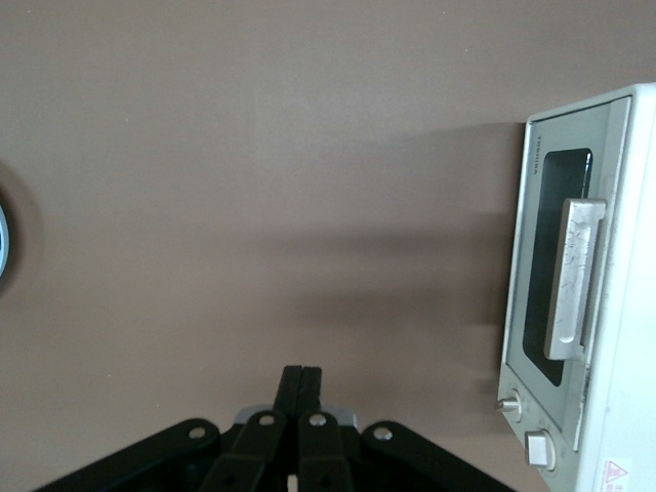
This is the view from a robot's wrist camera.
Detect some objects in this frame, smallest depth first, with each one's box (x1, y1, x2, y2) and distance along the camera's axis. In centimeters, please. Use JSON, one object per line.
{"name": "white toy microwave", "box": [497, 84, 656, 492], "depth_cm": 33.2}
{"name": "light blue round object", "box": [0, 207, 9, 276], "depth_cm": 50.1}

